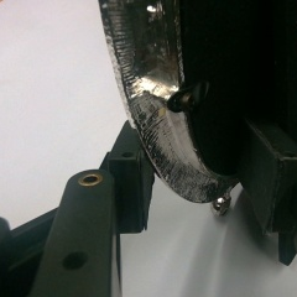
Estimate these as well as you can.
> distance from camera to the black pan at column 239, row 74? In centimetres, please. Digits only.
9.7
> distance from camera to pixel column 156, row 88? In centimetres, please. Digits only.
7.6
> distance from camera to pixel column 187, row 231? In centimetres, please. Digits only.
14.0
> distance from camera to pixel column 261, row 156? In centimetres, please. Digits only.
8.2
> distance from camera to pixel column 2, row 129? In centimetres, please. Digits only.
21.6
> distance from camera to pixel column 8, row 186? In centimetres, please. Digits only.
18.0
